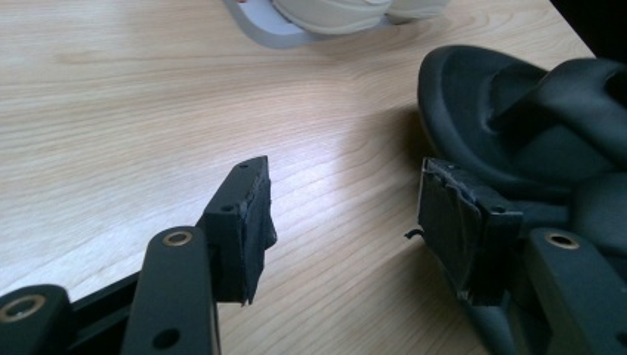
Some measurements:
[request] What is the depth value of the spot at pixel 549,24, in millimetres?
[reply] 459 mm
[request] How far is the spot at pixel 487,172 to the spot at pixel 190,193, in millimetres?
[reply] 159 mm
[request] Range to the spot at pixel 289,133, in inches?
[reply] 7.6 in
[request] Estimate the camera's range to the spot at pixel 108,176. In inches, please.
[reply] 5.6 in
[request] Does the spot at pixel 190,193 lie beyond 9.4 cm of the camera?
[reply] yes
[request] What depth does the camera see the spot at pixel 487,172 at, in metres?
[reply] 0.180 m
